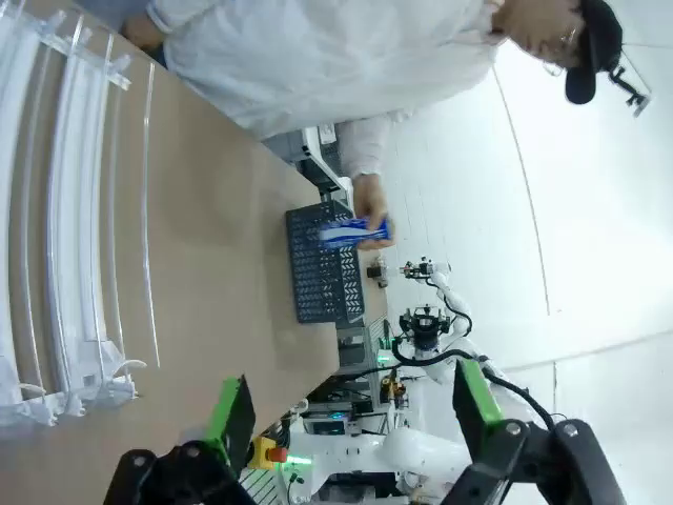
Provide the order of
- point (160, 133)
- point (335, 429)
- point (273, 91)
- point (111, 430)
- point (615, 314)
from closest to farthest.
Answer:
point (111, 430) < point (160, 133) < point (273, 91) < point (335, 429) < point (615, 314)

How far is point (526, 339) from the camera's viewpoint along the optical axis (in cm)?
426.0

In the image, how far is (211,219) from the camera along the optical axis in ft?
1.916

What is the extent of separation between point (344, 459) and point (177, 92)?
0.929 m

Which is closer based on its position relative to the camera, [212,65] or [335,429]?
[212,65]

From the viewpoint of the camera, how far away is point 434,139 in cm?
473.7

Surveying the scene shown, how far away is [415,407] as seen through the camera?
3270 millimetres

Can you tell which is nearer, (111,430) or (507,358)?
(111,430)

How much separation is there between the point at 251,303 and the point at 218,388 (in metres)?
0.192

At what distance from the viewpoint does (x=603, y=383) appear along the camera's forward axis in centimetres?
384.8

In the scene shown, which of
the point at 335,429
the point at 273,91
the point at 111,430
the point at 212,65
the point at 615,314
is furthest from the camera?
the point at 615,314

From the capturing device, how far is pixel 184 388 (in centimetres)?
45.7

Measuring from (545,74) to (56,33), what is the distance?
220.09 inches

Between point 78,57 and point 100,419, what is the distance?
0.392 meters

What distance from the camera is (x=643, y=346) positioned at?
3684 millimetres

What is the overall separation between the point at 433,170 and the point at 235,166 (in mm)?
4427

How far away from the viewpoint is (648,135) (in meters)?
3.681

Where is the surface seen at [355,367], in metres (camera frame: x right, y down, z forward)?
(0.092, 0.738, 2.880)

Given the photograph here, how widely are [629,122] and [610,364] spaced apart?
318.3cm

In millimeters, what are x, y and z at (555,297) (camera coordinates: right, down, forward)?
(2588, 302, 4154)

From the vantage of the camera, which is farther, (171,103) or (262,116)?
(262,116)

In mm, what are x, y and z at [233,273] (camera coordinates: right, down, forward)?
(-189, 1, 633)

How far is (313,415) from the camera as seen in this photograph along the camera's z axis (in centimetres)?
310.0
